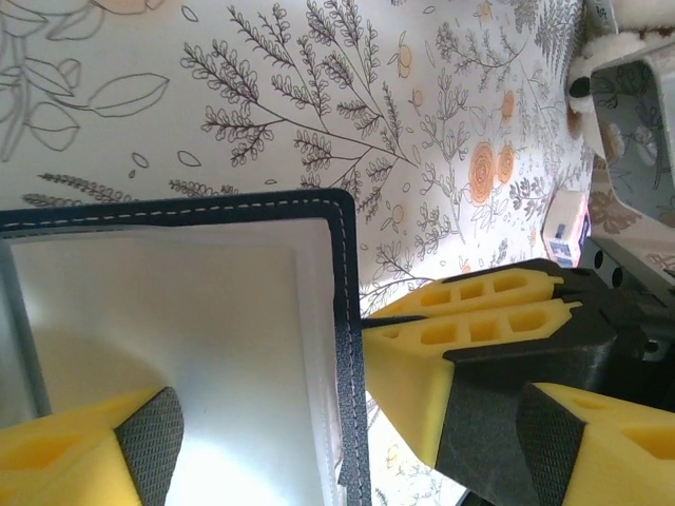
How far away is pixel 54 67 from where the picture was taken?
0.086 m

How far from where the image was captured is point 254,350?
9.5cm

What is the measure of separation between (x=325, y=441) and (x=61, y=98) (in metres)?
0.100

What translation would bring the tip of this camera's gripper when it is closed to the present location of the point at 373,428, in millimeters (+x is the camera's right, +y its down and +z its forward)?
(15, 54, 112)

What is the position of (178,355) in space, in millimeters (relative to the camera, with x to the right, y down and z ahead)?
(-37, 23, 93)

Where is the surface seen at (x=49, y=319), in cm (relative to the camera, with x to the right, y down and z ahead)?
(-6.3, 1.4, 8.7)

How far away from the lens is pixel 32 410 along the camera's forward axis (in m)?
0.089

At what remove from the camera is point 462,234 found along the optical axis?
0.252 meters

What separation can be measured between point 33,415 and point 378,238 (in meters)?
0.134

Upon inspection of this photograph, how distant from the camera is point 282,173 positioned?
13.7 centimetres

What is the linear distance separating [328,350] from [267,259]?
2.7cm

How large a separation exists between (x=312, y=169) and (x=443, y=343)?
75mm

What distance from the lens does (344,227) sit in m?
0.096

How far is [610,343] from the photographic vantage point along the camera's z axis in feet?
0.306

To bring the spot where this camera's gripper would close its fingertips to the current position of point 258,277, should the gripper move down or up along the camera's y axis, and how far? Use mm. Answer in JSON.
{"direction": "up", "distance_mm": 29}

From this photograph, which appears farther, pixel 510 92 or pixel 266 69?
pixel 510 92

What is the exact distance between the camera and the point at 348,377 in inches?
4.04

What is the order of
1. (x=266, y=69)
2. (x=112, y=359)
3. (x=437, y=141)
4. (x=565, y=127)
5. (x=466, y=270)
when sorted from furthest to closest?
(x=565, y=127)
(x=466, y=270)
(x=437, y=141)
(x=266, y=69)
(x=112, y=359)

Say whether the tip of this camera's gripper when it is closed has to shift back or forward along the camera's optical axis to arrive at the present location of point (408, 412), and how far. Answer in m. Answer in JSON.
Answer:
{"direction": "forward", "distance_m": 0.020}

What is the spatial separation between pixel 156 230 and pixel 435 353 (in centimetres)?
7.4

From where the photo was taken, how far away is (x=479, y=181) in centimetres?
25.9

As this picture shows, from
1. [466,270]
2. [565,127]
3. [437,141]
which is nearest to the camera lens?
[437,141]

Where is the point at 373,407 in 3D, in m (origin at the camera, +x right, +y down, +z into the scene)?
(0.016, 0.076, 0.203)

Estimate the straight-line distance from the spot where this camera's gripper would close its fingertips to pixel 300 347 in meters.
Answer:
0.017

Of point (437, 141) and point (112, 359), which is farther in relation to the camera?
point (437, 141)

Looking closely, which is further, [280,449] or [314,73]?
[314,73]
